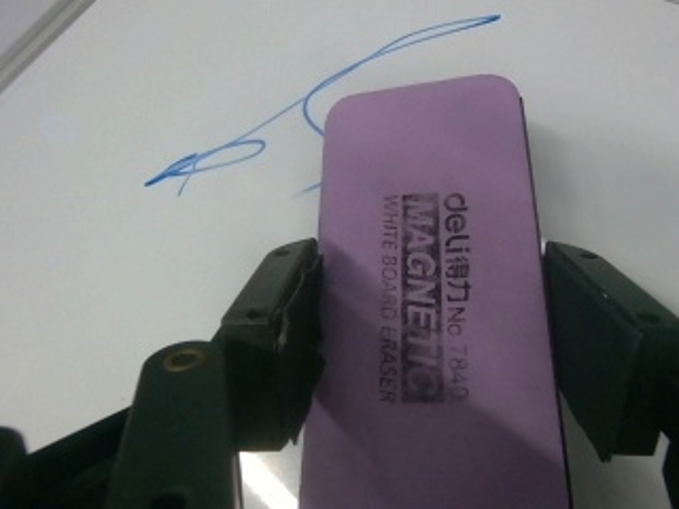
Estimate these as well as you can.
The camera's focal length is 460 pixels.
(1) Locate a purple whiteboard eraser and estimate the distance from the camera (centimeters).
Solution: (433,295), 8.3 cm
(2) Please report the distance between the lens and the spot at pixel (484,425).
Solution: approx. 7.4 cm
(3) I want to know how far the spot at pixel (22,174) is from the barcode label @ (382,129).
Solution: no barcode label visible
